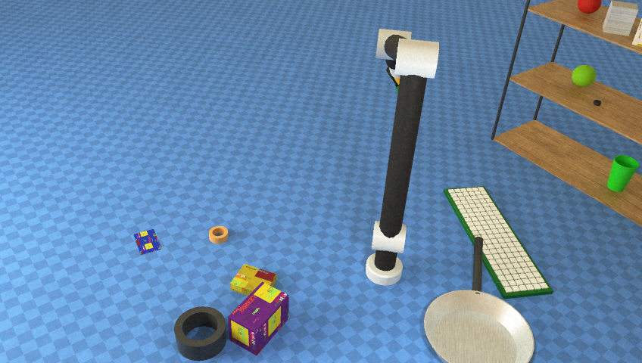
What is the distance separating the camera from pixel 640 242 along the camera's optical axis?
1.613 metres

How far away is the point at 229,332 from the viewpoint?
126.5cm

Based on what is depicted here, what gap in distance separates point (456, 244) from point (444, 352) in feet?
1.219

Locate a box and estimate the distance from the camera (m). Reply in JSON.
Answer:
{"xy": [258, 318], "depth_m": 1.235}

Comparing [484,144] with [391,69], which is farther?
[484,144]

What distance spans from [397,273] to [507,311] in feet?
0.887

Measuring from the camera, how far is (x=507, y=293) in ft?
4.642

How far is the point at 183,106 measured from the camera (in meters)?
2.106

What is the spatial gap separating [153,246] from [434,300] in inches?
28.75

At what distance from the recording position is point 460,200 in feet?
5.593

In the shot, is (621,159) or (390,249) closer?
(390,249)

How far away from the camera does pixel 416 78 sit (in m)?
1.108

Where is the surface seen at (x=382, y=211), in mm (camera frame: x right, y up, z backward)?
(142, -69, -1337)

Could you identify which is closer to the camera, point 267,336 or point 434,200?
point 267,336

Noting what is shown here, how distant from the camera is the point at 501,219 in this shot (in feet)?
5.376

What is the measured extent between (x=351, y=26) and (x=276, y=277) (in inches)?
67.57

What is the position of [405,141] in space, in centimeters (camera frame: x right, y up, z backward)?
(17.5, 8.2, -119.7)

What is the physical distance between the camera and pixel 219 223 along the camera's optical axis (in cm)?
159.7
